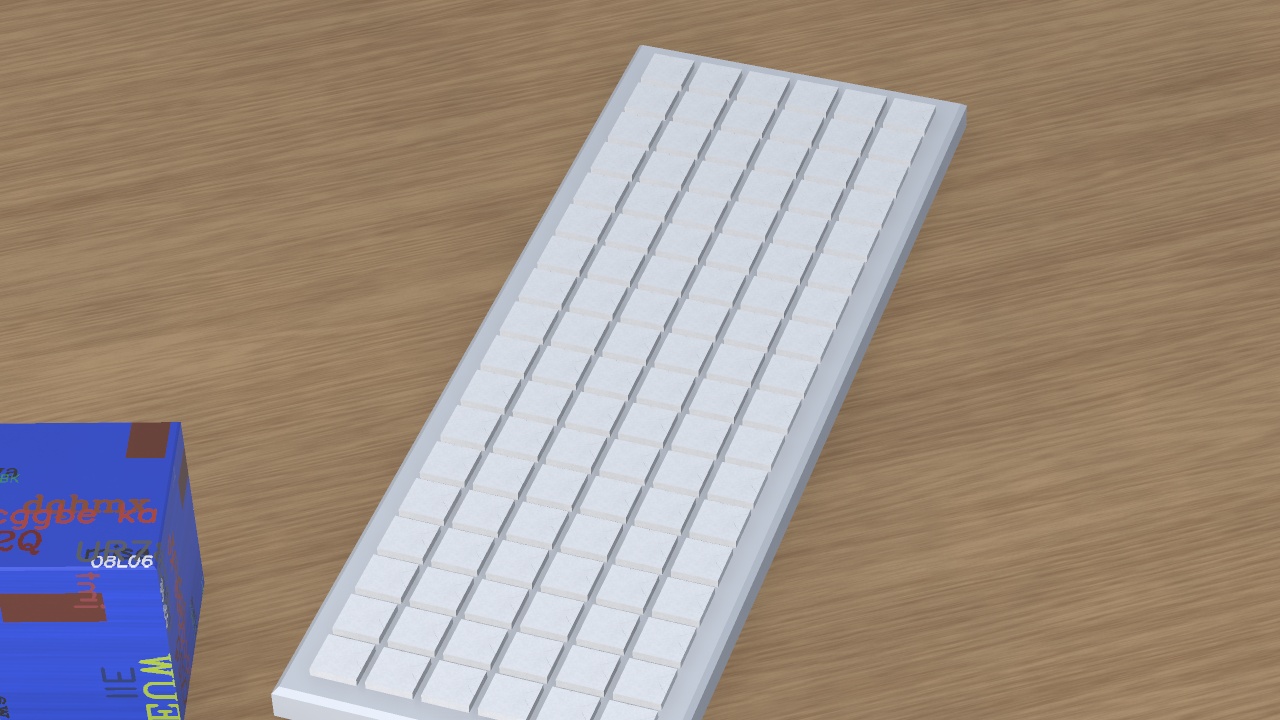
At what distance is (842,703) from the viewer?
1.162 meters

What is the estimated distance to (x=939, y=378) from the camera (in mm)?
1277

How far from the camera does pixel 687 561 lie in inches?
46.76

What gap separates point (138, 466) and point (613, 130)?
285 millimetres

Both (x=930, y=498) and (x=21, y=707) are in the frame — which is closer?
(x=21, y=707)

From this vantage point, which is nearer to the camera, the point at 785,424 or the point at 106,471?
the point at 106,471

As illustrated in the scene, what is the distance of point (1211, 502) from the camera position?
4.024ft

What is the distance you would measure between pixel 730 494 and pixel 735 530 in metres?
0.017

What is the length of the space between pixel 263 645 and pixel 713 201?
0.829ft

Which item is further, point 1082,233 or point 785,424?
point 1082,233

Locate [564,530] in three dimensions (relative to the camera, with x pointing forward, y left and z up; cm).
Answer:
(120.4, 2.5, -5.6)

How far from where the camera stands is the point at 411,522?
3.952ft

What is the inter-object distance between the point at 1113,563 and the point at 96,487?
0.333 m

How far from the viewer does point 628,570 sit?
1.185 m

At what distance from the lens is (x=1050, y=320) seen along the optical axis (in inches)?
51.11

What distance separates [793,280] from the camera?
129.4 cm

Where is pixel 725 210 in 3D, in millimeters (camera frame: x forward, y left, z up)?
(1326, -31, 54)
